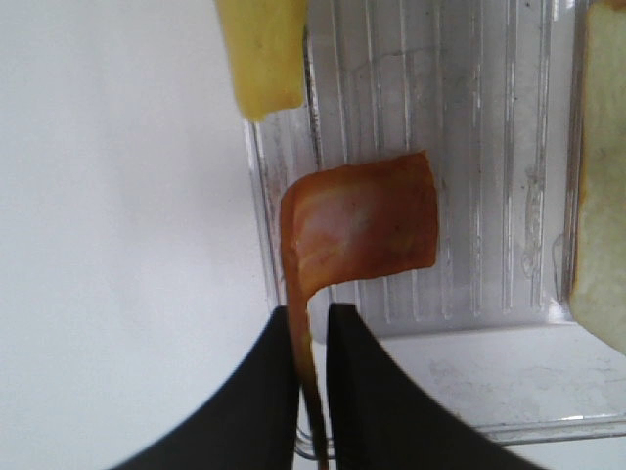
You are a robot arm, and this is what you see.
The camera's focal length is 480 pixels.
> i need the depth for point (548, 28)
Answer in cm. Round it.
16 cm.
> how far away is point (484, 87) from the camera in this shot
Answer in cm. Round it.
16 cm.
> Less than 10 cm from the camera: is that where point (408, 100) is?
No.
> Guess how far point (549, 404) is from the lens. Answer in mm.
199 mm.
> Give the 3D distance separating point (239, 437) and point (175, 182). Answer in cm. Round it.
12 cm.
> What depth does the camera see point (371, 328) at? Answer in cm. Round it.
19 cm.
